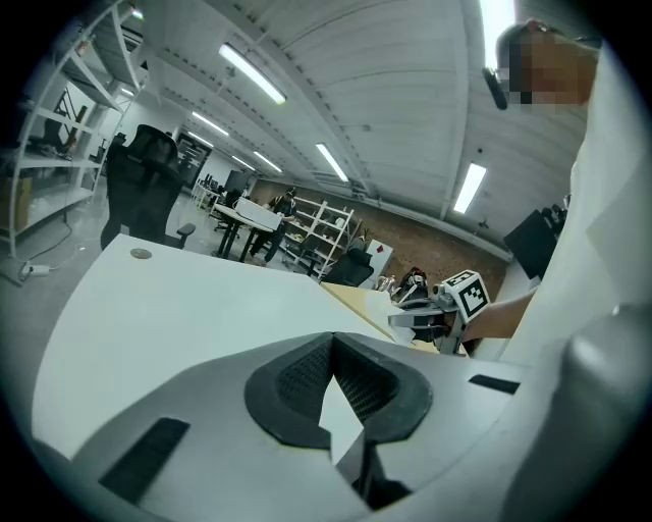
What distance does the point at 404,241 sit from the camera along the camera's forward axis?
12.415 feet

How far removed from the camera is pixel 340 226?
13.555 feet

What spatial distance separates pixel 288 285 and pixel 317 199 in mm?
5358

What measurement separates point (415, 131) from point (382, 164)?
1199 mm

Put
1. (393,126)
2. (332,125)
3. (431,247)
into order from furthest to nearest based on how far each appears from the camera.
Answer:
(431,247), (332,125), (393,126)

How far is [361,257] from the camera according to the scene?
1947 mm

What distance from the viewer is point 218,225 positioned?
3583 mm

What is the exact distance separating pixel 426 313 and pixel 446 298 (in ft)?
0.170

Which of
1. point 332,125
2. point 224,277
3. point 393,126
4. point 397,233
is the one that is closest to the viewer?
point 224,277

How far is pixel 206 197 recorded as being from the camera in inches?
184.09

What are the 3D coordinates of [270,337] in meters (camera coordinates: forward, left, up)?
(0.279, 0.120, -0.160)

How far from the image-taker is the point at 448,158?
173.6 centimetres

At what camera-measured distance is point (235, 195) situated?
3.325 metres

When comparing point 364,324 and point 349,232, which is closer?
point 364,324

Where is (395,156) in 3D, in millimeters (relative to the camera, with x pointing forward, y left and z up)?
(2386, -1198, 1871)

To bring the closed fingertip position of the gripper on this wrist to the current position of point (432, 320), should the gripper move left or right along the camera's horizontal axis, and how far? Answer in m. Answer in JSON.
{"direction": "right", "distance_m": 0.176}

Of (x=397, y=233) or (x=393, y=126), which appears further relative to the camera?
(x=397, y=233)

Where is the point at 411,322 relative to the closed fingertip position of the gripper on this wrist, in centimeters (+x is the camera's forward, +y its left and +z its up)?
(13.8, -13.8, -6.2)

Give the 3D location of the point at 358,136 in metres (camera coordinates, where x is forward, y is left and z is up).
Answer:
(2.333, -0.506, 2.226)

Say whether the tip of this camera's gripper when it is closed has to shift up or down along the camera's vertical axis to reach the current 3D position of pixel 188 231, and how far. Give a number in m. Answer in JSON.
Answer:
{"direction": "up", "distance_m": 0.240}

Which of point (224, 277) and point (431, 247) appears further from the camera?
point (431, 247)

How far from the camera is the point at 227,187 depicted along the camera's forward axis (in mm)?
4108

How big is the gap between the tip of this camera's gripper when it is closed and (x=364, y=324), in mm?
531

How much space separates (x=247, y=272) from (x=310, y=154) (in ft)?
14.569

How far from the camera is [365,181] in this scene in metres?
3.592

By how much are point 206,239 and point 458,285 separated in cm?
350.2

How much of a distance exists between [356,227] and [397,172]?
1940mm
